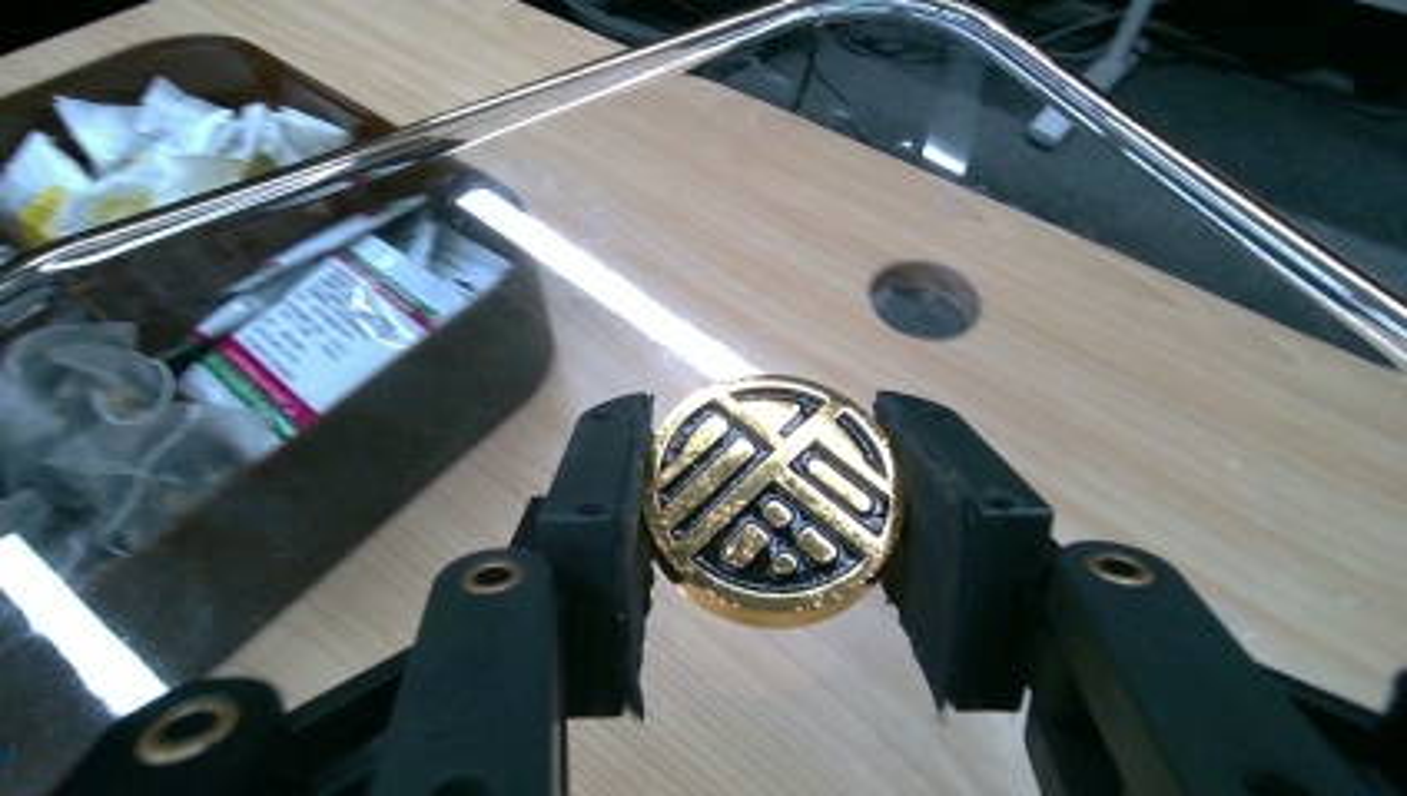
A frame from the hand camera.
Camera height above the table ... 23.5 cm
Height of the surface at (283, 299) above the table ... 5.3 cm
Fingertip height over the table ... 14.1 cm
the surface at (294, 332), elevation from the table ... 5.1 cm
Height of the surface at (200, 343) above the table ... 5.0 cm
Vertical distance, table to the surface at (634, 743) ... 0.0 cm
